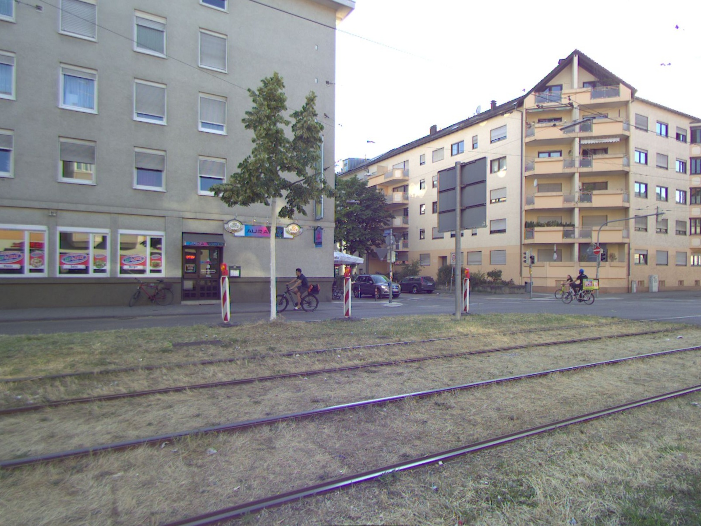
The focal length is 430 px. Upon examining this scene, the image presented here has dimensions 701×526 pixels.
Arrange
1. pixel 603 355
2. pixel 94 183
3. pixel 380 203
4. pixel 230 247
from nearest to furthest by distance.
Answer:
1. pixel 603 355
2. pixel 94 183
3. pixel 230 247
4. pixel 380 203

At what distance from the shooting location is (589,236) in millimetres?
33991

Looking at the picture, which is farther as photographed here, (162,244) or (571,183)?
(571,183)

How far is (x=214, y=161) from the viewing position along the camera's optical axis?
19.8m

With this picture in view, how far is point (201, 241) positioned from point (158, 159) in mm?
3755

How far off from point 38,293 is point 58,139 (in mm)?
5652

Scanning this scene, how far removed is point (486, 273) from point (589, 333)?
105ft

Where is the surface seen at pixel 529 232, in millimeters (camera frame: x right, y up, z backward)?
(15029, 2408, -35436)

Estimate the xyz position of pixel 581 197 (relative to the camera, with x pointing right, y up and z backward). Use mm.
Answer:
(18771, 5170, -34309)

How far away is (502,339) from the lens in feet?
28.1

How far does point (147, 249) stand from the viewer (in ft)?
72.6

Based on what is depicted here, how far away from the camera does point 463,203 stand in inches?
471

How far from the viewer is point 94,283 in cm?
1747

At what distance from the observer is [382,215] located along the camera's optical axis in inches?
1889

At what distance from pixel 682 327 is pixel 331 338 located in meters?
8.97

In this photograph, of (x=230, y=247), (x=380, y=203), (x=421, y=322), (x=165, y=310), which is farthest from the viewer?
(x=380, y=203)

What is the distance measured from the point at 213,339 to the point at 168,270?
38.4 feet

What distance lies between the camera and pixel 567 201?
34491mm

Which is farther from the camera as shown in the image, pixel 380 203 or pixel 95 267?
pixel 380 203

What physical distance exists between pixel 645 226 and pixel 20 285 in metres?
42.9

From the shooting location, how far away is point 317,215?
70.4 feet

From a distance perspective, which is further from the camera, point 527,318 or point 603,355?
point 527,318

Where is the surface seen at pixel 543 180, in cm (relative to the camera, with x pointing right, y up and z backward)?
(1690, 693, -3707)
